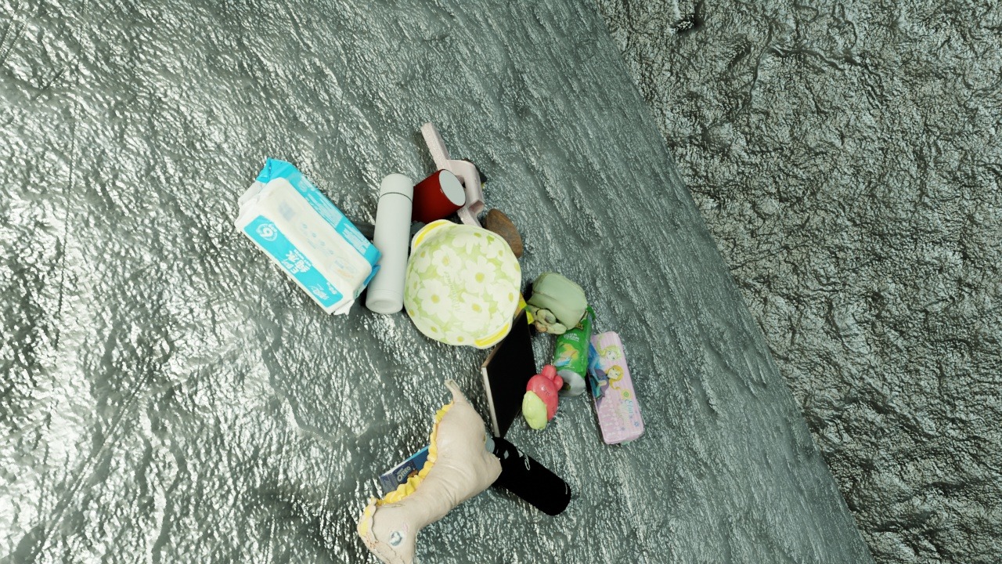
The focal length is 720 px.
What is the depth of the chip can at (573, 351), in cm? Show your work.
Edge pixels: (588, 306), (579, 395)
Actual span across the line of sight: about 17.9 cm
Span in the image = sqrt((588 - 579)^2 + (395 - 306)^2) = 89 px
Depth = focal length * actual span / span in the image = 720 * 17.9 / 89 = 144.8 cm
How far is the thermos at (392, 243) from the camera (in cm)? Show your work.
Edge pixels: (398, 173), (383, 314)
Actual span across the line of sight: about 21.1 cm
Span in the image = sqrt((398 - 383)^2 + (314 - 173)^2) = 142 px
Depth = focal length * actual span / span in the image = 720 * 21.1 / 142 = 107.0 cm
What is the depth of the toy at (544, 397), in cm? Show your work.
Edge pixels: (550, 364), (534, 429)
Actual span across the line of sight: about 11.9 cm
Span in the image = sqrt((550 - 534)^2 + (429 - 364)^2) = 67 px
Depth = focal length * actual span / span in the image = 720 * 11.9 / 67 = 127.9 cm
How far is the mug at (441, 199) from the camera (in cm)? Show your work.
Edge pixels: (439, 169), (439, 219)
Actual span across the line of sight: about 8.5 cm
Span in the image = 219 - 169 = 50 px
Depth = focal length * actual span / span in the image = 720 * 8.5 / 50 = 122.4 cm
